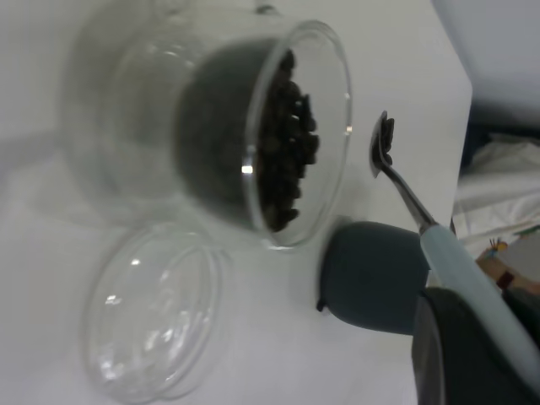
the coffee beans at pixel [283, 151] ↔ the spot at [499, 189] distance: 111.8 centimetres
far object the coffee beans at pixel [283, 151] vs the spot at [182, 12]: The spot at [182, 12]
shallower of the spot at [499, 189] and the spot at [7, 177]: The spot at [7, 177]
farther object (the spot at [338, 253] | the spot at [93, 164]): The spot at [338, 253]
